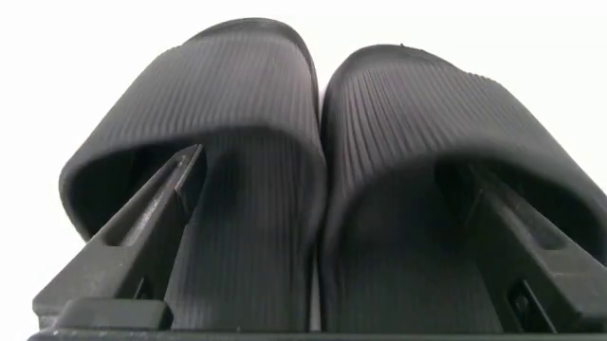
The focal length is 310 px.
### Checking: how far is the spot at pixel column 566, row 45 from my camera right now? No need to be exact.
24cm

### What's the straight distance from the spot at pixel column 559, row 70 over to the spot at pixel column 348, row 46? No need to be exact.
17cm

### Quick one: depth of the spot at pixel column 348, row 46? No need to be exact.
25cm

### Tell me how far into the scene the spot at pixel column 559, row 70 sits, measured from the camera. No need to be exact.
24cm

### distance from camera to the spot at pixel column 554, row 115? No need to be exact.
22cm

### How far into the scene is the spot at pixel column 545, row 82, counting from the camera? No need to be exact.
23cm

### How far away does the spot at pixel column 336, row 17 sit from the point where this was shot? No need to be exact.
26cm

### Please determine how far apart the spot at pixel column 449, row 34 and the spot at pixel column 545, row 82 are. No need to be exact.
8cm

